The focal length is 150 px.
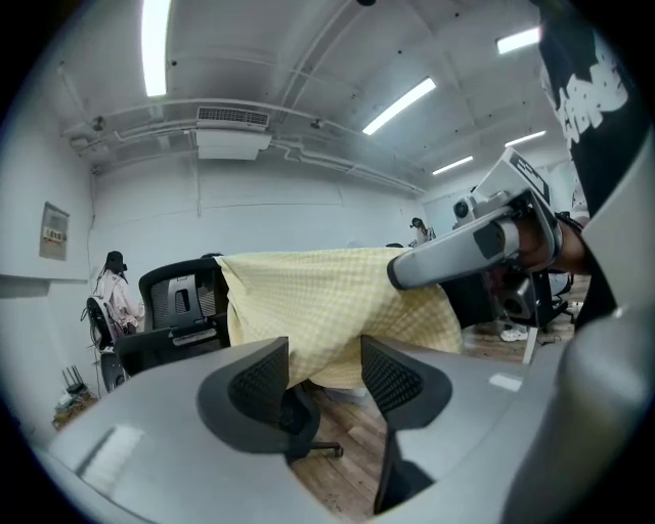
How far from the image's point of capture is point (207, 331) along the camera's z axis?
24.3cm

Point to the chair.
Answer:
(179, 298)

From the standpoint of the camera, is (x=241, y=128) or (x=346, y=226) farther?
(x=346, y=226)

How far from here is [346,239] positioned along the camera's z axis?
3.128 metres

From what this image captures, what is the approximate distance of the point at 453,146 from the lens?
3253 millimetres

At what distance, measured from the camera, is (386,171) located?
3.791 metres

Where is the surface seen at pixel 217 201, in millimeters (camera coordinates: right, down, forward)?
(-1596, -858, 1892)

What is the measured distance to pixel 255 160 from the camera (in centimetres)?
222.9

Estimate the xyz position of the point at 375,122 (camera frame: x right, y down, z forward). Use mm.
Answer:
(660, -1928, 1690)

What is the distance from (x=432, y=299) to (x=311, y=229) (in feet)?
8.864

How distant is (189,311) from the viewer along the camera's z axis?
22.4 cm

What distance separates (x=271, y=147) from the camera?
239.6 centimetres

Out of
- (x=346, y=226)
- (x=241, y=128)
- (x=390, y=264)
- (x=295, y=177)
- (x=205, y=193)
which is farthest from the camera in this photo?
(x=346, y=226)

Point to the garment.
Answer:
(329, 306)

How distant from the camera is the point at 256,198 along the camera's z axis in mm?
2226

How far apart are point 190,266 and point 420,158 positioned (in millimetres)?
5917

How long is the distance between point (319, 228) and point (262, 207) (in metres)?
1.065

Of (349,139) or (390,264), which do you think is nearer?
(390,264)

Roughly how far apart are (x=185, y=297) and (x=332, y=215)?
2950 mm
